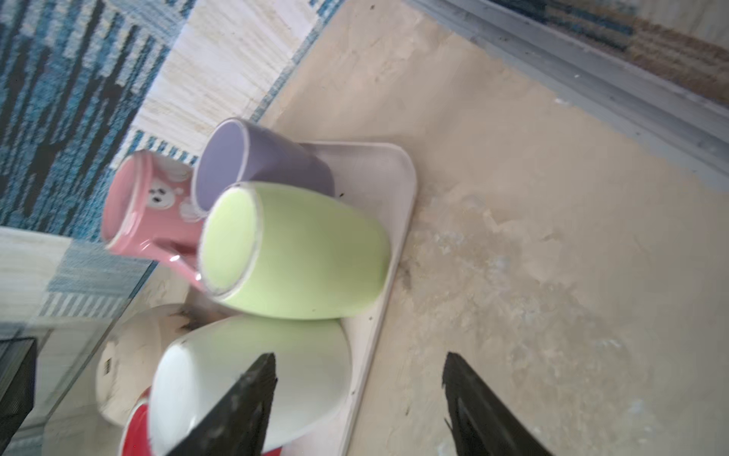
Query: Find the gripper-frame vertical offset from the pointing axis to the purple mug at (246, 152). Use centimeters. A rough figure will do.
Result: Move the gripper 5cm up.
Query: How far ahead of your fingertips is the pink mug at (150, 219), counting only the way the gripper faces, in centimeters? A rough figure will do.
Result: About 12cm along the axis.
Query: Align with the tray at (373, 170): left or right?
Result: Going by the photo, right.
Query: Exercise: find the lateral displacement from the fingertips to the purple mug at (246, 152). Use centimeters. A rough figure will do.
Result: Probably 7cm to the left.
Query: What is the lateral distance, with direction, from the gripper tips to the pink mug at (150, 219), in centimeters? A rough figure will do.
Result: Estimate: 16cm to the left.
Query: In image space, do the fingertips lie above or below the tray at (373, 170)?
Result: The fingertips appear below the tray at (373, 170) in the photo.
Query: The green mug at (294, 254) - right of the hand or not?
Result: no
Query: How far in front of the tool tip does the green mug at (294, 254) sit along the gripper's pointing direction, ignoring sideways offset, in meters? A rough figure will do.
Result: The green mug at (294, 254) is 0.05m ahead.
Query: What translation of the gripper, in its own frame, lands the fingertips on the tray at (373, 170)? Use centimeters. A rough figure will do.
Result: It's 1cm to the right, 3cm up and 16cm forward in the gripper's frame.
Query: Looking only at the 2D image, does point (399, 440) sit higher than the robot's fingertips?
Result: No.
